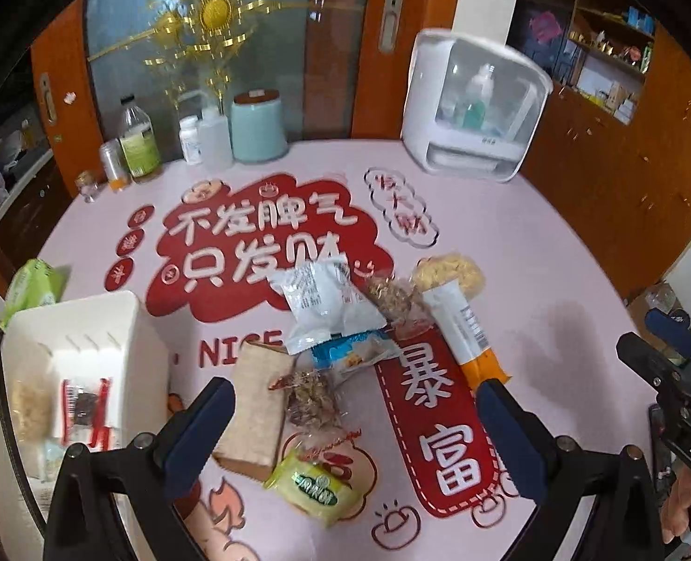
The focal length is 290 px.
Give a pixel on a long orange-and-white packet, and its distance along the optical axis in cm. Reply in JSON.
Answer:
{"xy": [466, 333], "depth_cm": 26.4}

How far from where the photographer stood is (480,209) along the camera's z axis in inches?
18.50

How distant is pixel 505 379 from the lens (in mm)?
258

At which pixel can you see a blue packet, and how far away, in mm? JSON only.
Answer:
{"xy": [354, 357], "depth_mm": 255}

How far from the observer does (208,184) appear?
45.9 cm

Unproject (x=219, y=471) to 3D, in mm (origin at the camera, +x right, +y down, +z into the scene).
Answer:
(-112, 164, 192)

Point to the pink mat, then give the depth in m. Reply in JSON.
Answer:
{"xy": [517, 263], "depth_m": 0.388}

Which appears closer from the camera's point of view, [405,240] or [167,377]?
[167,377]

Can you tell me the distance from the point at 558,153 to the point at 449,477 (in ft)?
6.98

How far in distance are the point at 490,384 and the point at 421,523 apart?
18.8 cm

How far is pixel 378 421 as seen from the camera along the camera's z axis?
237 millimetres

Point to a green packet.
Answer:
[30,282]

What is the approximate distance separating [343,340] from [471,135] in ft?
1.44

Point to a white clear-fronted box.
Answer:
(475, 105)

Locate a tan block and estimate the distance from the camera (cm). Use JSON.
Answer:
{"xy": [256, 408], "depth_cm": 22.3}

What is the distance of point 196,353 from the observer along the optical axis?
262 millimetres

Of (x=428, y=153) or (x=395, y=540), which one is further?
(x=428, y=153)

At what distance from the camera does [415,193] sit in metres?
0.47

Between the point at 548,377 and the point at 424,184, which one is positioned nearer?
the point at 548,377

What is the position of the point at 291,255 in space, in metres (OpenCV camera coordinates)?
(-0.068, -0.032, 0.358)

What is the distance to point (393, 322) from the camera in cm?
27.6

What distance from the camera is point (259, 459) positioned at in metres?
0.20

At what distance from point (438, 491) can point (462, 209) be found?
427mm
